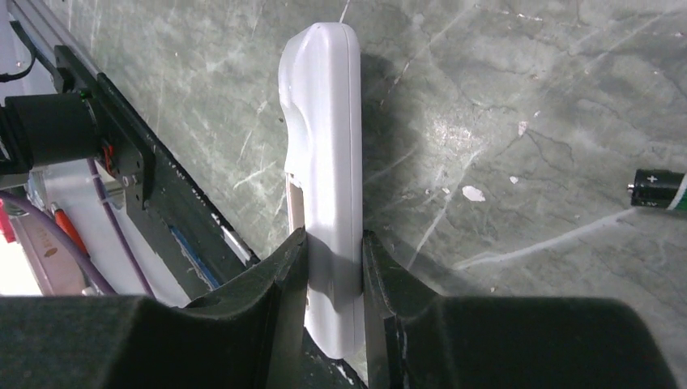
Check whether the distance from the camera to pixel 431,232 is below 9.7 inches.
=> yes
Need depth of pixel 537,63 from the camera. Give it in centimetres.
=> 10.4 centimetres
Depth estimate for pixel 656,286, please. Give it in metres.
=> 0.100 metres
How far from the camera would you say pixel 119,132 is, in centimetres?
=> 31.0 centimetres
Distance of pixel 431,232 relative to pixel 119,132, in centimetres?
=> 29.9 centimetres
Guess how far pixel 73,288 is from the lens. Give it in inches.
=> 24.4 inches
